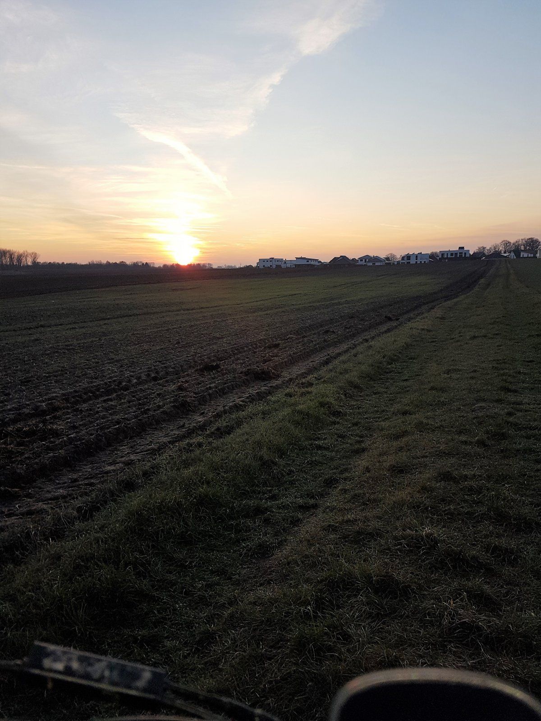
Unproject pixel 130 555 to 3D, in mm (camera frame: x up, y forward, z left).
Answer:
(-2223, 4797, 1592)

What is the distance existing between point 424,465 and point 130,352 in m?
13.1

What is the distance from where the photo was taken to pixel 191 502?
5.81 m

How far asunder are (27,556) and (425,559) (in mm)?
4558

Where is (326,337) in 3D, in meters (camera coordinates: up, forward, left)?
(1.12, 20.30, -2.68)

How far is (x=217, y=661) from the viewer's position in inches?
139

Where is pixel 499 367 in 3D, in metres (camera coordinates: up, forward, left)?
(-0.23, 13.20, -7.16)

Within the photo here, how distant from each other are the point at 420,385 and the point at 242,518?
7.75 meters

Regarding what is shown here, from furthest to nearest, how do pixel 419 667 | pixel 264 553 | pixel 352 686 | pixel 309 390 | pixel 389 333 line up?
pixel 389 333
pixel 309 390
pixel 264 553
pixel 419 667
pixel 352 686

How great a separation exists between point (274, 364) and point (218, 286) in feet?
160

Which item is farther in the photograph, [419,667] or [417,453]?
[417,453]

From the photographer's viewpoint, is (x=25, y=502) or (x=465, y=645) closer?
(x=465, y=645)

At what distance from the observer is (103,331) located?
22.5 m

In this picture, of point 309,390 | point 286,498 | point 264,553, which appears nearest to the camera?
point 264,553

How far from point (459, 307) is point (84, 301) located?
32459mm

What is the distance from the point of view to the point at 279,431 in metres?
8.49

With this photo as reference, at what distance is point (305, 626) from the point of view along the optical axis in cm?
374

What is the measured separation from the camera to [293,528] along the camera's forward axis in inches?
216

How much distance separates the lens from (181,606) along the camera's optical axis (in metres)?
4.21

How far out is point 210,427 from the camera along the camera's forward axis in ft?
30.3

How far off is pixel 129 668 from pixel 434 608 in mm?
2915

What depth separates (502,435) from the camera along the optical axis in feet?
25.8

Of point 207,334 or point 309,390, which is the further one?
point 207,334
